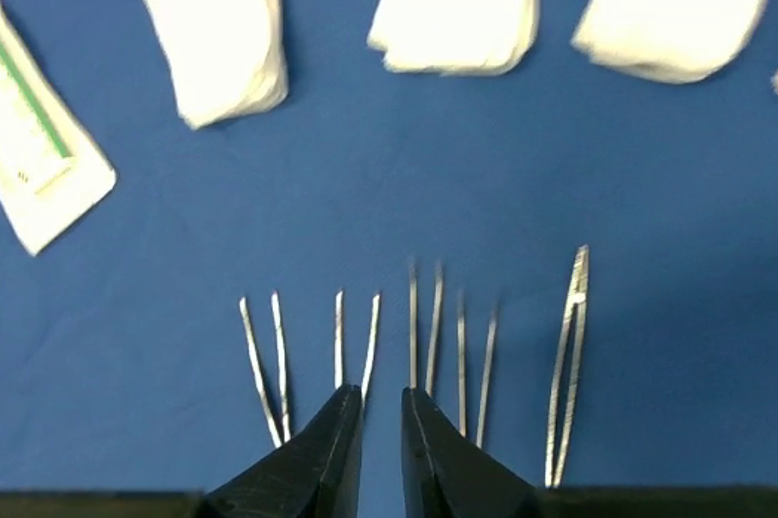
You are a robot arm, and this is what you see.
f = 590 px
the thin metal instrument located at x=574, y=311 offset left or right (centimetres): right: 7.8
tool tip to the white sachet located at x=215, y=12 along axis (centimetres): 16.2
axial distance tip to the thin metal instrument located at x=574, y=311 (centimetres): 6.7
TCP lateral offset to the white sachet located at x=215, y=12 (centimetres): left: 6.4
